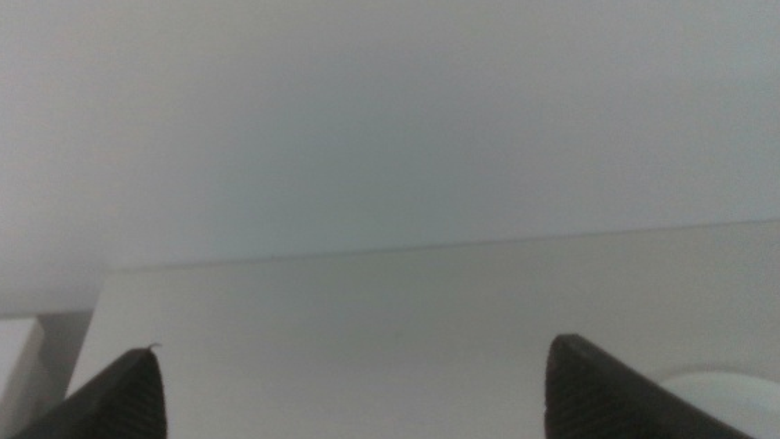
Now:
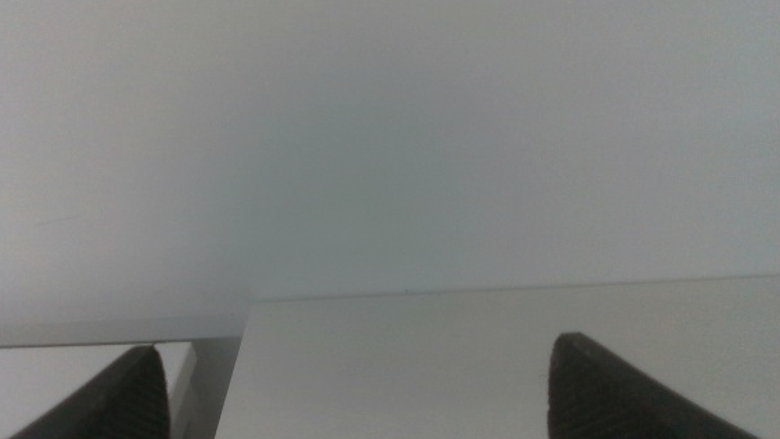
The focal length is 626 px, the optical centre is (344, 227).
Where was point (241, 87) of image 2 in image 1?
[71, 40]
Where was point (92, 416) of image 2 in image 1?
on the gripper
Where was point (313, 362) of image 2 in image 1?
[169, 332]
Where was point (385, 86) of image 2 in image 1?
[231, 42]
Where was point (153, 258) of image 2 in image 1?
out of view
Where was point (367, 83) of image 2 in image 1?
[212, 38]
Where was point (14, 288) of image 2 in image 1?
out of view
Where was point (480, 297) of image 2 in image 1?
[341, 258]
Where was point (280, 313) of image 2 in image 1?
[136, 283]
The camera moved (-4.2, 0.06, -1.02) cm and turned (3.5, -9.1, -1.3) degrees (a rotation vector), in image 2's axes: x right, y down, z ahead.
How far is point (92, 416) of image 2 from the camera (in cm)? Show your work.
Same point in image 1: it moves with the camera, so can't triangulate
Depth by eye ~ 8.9 cm
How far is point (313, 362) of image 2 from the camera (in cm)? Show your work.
Same point in image 1: (169, 332)
Lens distortion: small
With the camera's turn undone = (169, 332) rotated by (-3.5, 9.1, 1.3) degrees = (268, 365)
Shift in x = 268 - 313 = -45 px
Pixels from centre = 268 - 344 = -76 px
Depth = (focal length * move right - pixels from centre * move ahead) / shift = (626 * (-4.2) - (-76) * (-1.02)) / (-45) = (-2629.2 - 77.52) / (-45) = -2706.72 / (-45) = 60.1 cm
